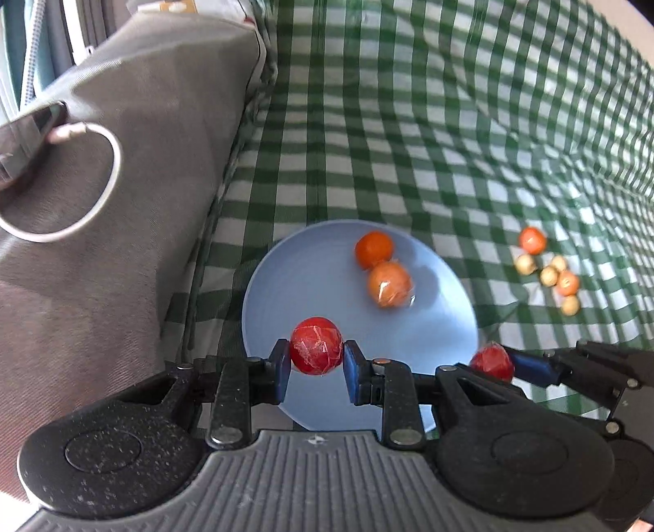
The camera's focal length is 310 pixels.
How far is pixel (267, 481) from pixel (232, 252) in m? About 0.241 metres.
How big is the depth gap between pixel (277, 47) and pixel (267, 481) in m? Estimated 0.362 metres.
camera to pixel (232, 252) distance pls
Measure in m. Close to 0.270 metres.
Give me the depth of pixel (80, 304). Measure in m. The depth is 0.109 metres.
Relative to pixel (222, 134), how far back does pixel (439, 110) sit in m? Looks like 0.165 metres.
